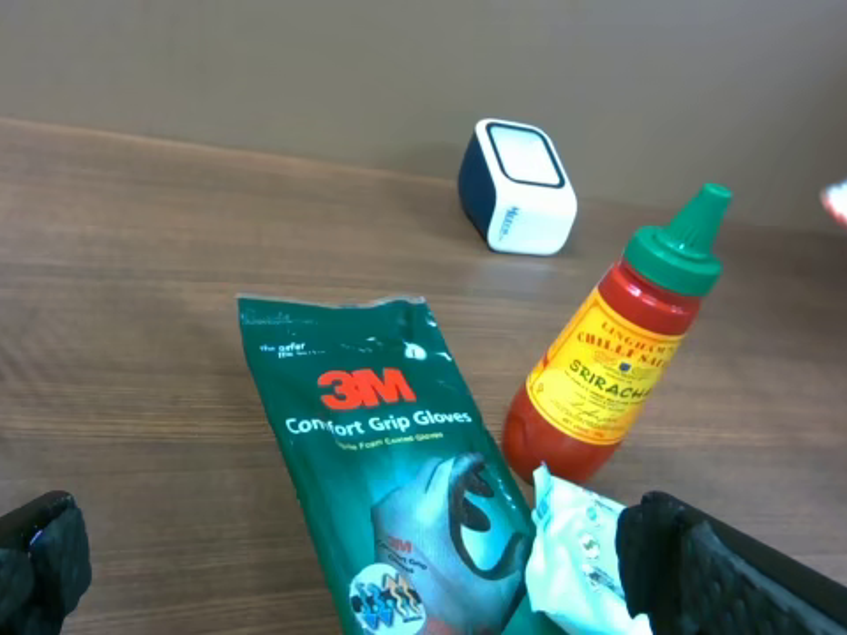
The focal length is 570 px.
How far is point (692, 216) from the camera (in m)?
0.25
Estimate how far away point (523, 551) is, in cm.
27.6
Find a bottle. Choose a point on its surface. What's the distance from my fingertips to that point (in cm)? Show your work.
Where the fingertips would meet: at (355, 521), depth: about 9.5 cm
Bottle: at (597, 373), depth: about 29.3 cm
Forward = object depth - fingertip depth = 29.3 - 9.5 = 19.8 cm
Right of the fingertips: about 12.2 cm
Down from the fingertips: about -0.6 cm
Distance = sqrt(forward^2 + right^2 + down^2) = sqrt(19.8^2 + 12.2^2 + (-0.6)^2) = 23.3 cm
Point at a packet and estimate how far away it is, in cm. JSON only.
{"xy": [408, 494], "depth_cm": 28.2}
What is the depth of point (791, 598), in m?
0.06
